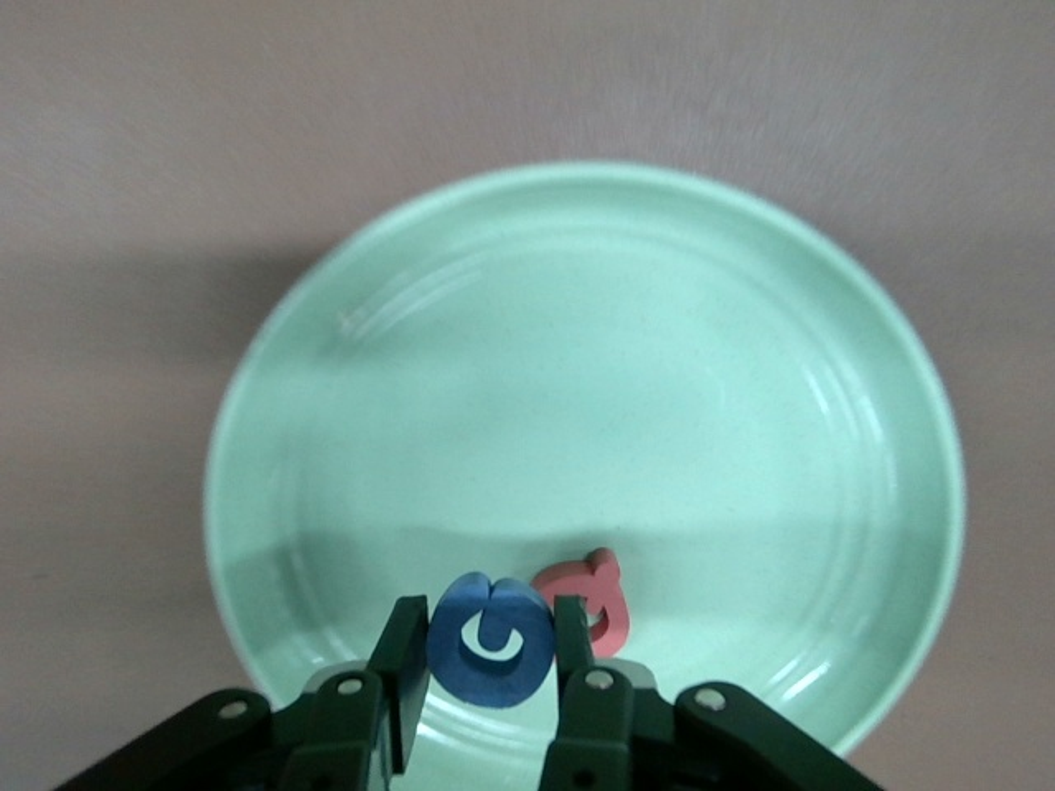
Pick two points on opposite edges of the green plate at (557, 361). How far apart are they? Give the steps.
True span ≈ 18.6 cm
Edge pixels: (220, 415), (961, 476)
Apparent span = √((961 − 220)² + (476 − 415)²) = 744 px
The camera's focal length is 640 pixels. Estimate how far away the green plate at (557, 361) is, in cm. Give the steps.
Distance from the camera = focal length × true span ÷ apparent span = 640 × 18.6 ÷ 744 = 16.0 cm
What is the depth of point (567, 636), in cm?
13.5
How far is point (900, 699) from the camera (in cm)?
20.5
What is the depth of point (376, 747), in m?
0.10
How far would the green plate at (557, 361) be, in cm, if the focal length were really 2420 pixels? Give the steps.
Distance from the camera = focal length × true span ÷ apparent span = 2420 × 18.6 ÷ 744 = 60.5 cm
